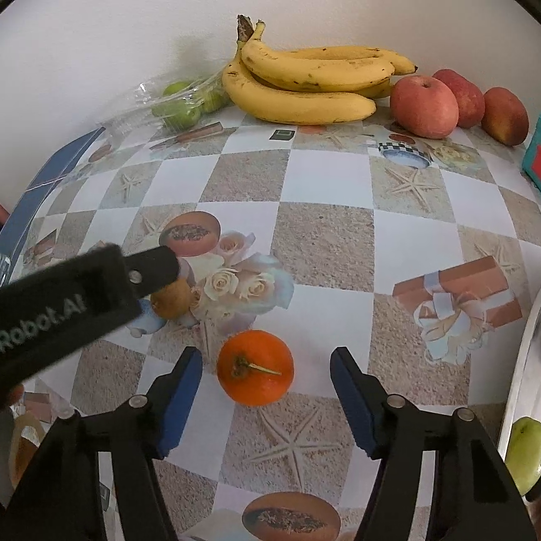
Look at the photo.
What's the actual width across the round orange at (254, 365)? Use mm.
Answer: 35 mm
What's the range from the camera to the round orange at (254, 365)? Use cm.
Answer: 10.1 cm
